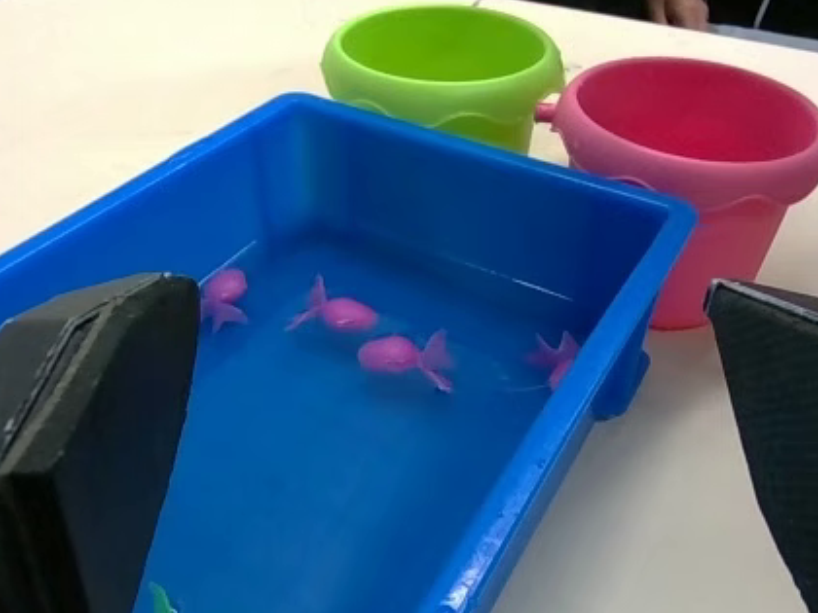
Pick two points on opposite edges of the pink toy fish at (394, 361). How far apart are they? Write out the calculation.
True size ≈ 3.7 cm
Edge pixels: (359, 361), (452, 361)
Size in the image = 452 - 359 = 93 px
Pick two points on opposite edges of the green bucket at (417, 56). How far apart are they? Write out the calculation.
True size ≈ 10.9 cm
Edge pixels: (336, 33), (549, 94)
Size in the image = √((549 - 336)² + (94 - 33)²) = 222 px
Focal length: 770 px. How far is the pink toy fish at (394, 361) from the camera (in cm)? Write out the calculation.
Depth = focal length · true size / size in the image = 770 · 3.7 / 93 = 30.6 cm
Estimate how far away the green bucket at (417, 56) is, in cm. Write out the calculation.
Depth = focal length · true size / size in the image = 770 · 10.9 / 222 = 37.8 cm
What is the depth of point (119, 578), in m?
0.072
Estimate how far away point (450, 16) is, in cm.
41.3
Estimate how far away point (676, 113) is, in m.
0.368
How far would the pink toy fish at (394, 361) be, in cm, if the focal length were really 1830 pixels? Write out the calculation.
Depth = focal length · true size / size in the image = 1830 · 3.7 / 93 = 72.8 cm
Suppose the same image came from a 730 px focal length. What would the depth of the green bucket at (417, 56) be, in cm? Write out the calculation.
Depth = focal length · true size / size in the image = 730 · 10.9 / 222 = 35.8 cm
